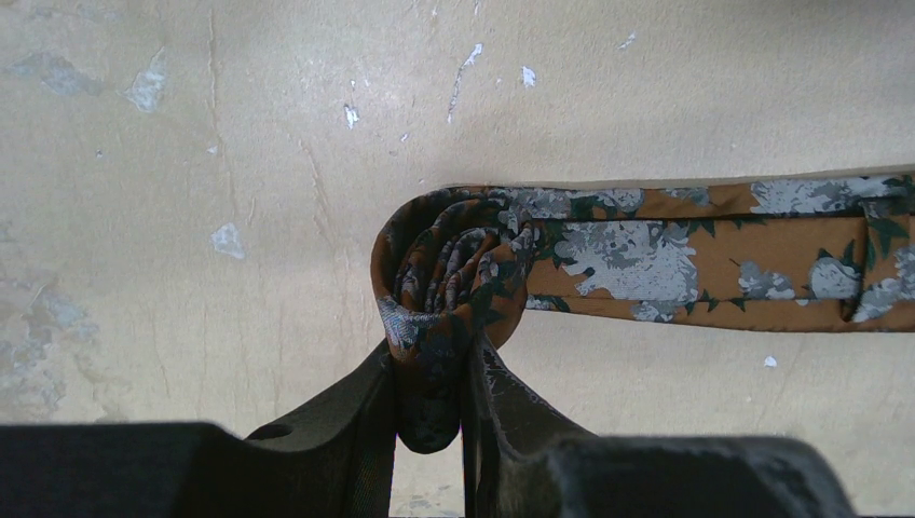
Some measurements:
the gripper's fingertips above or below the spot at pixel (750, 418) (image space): Above.
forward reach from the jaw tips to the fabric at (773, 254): 4.0 centimeters.
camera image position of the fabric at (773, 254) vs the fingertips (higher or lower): Higher.
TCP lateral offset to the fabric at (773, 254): Right by 12.6 centimeters.
